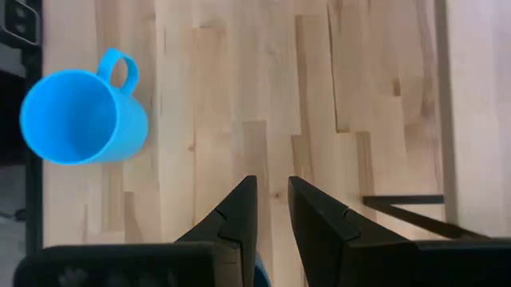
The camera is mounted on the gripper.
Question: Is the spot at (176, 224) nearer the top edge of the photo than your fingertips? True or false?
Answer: False.

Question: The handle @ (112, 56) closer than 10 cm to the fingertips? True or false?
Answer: false

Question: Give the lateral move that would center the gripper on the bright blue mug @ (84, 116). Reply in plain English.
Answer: Approximately 20.6 cm to the left.

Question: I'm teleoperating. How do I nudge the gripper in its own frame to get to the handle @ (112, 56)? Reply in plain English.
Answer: Go 14.7 cm to the left, 4.7 cm up and 16.5 cm forward.

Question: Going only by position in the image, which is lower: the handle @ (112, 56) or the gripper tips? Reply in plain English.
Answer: The gripper tips are lower in the image.

